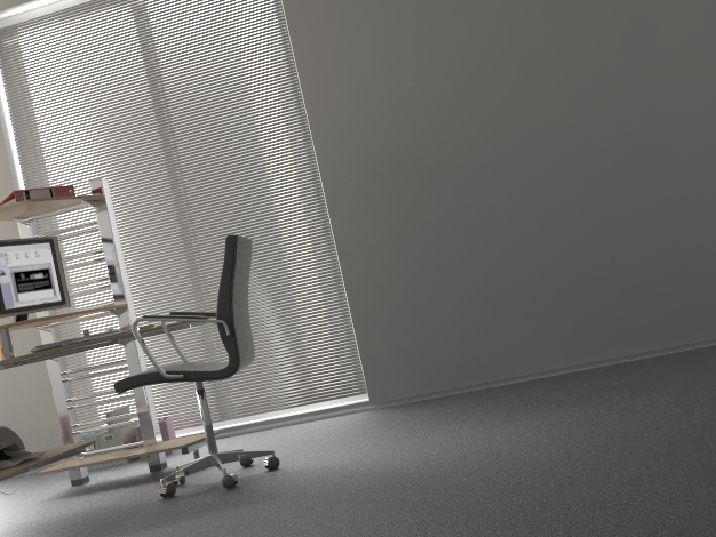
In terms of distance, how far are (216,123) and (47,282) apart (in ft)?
5.16

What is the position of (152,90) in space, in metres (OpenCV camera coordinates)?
(-1.27, -1.11, 6.29)

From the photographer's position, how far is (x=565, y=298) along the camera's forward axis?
5608 mm

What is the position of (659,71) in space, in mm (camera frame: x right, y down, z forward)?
(1630, -1067, 5427)

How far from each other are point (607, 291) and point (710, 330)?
574 mm

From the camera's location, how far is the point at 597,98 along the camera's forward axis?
18.1 feet

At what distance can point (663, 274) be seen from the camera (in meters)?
5.47

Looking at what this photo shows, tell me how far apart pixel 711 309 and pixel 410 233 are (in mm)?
1702

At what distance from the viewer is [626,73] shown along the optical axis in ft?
18.0

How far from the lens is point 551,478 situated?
10.4 ft

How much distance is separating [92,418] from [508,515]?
13.9 feet

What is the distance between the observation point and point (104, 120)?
21.0 ft

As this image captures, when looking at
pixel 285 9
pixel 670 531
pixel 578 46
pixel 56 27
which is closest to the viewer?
pixel 670 531

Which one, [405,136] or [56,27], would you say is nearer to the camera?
[405,136]

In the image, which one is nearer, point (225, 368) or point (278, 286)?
point (225, 368)

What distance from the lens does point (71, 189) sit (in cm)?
525

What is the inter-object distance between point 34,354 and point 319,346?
7.16 ft

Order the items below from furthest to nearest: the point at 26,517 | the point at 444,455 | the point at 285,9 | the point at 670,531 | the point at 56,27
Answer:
the point at 56,27, the point at 285,9, the point at 26,517, the point at 444,455, the point at 670,531

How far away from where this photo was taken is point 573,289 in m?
5.60

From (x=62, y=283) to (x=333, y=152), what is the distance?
171 cm

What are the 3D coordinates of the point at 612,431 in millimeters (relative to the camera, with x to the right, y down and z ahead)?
(923, 590, 3682)

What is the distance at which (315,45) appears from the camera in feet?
19.5

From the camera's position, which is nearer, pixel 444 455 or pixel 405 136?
pixel 444 455
